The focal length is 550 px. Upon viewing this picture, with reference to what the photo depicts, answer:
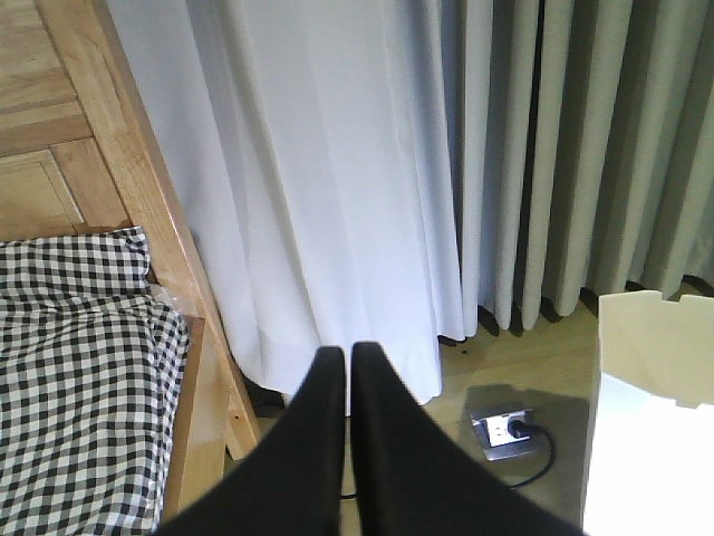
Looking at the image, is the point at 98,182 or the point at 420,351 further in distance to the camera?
the point at 420,351

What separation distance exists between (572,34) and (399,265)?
21.09 inches

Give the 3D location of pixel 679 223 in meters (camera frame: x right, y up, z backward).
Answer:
(0.737, 0.043, -1.230)

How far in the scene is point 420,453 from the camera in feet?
0.25

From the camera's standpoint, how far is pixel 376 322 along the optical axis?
107.1cm

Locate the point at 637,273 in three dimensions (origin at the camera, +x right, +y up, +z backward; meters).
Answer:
(0.719, -0.073, -1.374)

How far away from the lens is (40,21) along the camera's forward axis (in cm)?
68.4

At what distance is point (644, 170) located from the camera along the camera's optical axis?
3.712ft

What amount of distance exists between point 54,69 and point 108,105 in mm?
75

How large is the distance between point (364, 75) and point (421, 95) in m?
0.16

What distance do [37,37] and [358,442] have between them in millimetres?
764

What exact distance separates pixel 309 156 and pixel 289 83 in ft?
0.40

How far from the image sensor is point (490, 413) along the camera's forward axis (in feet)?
3.92

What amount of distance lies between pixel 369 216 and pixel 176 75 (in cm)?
39.0

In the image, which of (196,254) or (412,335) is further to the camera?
(412,335)

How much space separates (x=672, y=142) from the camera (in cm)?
117.5

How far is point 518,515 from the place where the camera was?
6.1 cm

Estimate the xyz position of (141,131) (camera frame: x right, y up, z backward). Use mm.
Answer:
(-284, 156, -773)

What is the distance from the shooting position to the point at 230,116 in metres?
0.90

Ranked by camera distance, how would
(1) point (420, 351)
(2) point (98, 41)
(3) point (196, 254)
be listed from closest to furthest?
(2) point (98, 41) < (3) point (196, 254) < (1) point (420, 351)

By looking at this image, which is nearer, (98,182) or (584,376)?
(98,182)

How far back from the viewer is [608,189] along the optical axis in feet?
4.01

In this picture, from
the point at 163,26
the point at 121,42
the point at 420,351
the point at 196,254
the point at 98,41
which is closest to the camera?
the point at 98,41
